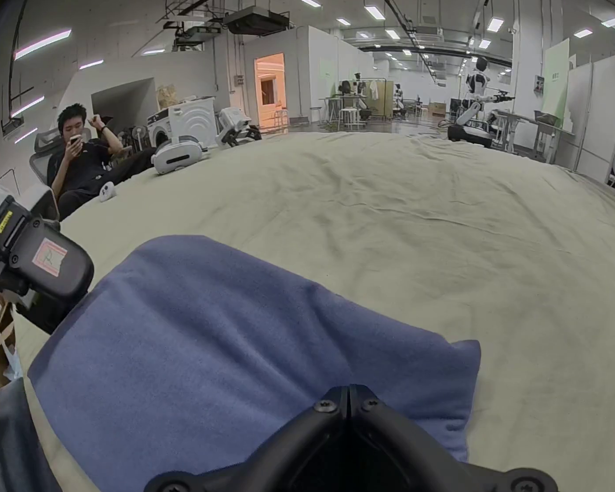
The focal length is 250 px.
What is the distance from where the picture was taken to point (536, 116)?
211.6 cm

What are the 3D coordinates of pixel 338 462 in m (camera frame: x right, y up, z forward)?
(0.008, -0.078, 0.068)

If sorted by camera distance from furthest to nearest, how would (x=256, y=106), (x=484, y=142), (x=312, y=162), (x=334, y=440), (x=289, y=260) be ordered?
(x=256, y=106)
(x=484, y=142)
(x=312, y=162)
(x=289, y=260)
(x=334, y=440)

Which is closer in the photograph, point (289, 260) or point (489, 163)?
point (289, 260)

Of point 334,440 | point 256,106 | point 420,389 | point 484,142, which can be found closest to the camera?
point 334,440

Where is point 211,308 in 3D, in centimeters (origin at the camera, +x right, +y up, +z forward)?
(-5.8, -3.6, 14.1)

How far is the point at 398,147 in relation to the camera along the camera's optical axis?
62.8 centimetres

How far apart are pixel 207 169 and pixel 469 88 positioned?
158.81 inches

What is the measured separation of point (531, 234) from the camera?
21.4cm

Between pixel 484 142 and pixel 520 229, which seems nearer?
pixel 520 229

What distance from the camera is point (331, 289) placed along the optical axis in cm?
17.7

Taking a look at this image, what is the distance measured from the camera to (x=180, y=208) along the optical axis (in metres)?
0.385

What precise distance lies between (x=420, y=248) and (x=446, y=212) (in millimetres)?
96

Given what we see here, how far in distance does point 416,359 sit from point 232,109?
3.773 feet

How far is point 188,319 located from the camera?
0.453ft

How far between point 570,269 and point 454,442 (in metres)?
0.227

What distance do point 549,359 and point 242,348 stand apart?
19.1 cm

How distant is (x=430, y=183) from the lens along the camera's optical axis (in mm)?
362

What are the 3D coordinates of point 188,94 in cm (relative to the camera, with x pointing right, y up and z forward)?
(-346.1, 426.1, 582.1)

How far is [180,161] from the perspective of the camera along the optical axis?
0.713 m

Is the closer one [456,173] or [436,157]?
[456,173]

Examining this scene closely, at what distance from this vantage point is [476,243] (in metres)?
0.206

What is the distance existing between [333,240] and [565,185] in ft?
2.211
